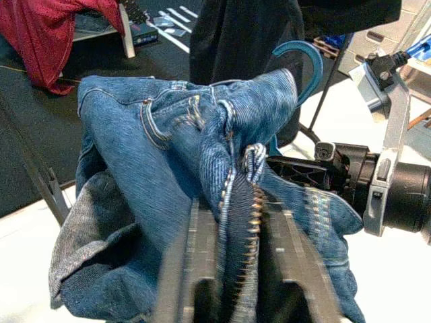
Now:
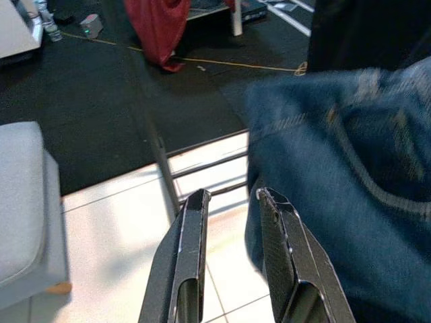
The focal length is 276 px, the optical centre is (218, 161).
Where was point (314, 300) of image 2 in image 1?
on the gripper
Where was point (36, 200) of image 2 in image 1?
out of view
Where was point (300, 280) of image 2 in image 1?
on the gripper
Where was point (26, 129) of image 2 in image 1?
out of view
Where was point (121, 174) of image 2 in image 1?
[3, 215]
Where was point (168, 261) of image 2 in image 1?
on the gripper
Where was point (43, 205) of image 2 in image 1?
out of view
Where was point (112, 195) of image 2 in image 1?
out of view
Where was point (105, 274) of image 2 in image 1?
out of view
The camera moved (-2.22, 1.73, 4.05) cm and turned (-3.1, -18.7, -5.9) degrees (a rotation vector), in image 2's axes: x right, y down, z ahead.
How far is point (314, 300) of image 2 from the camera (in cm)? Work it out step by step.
Match in image 1: it moves with the camera, so can't triangulate
Depth ~ 6.6 cm
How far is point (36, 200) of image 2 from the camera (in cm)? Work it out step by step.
Match in image 1: out of view, so can't triangulate
Depth ~ 67.6 cm
